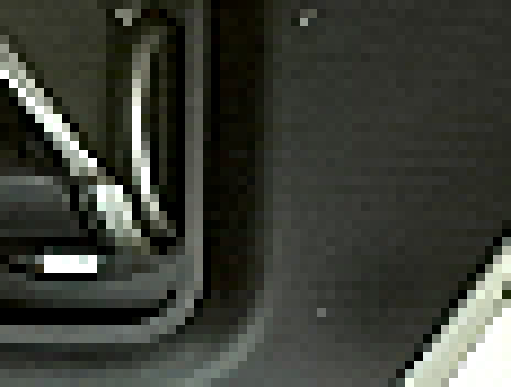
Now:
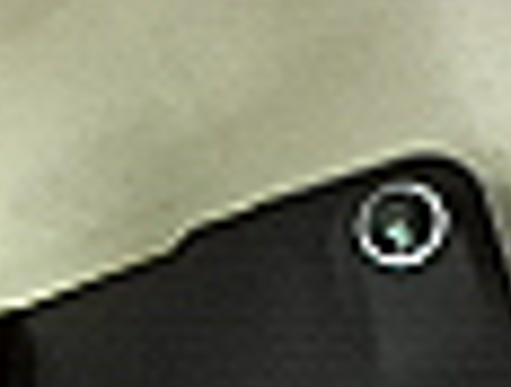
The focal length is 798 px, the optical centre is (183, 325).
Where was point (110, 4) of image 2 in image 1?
out of view
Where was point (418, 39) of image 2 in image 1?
out of view
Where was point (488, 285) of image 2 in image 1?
out of view
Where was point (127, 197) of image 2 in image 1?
out of view
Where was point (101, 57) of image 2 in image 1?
out of view
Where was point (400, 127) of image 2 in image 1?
out of view
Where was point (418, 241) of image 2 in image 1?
out of view
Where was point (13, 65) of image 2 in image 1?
out of view
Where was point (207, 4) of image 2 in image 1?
out of view
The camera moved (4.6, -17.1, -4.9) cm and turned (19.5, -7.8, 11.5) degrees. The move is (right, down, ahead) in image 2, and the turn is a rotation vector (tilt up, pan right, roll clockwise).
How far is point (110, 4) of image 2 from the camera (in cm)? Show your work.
Same point in image 1: out of view, so can't triangulate
Depth ≈ 100.7 cm
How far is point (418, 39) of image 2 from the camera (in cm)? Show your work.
Same point in image 1: out of view, so can't triangulate
Depth ≈ 81.3 cm
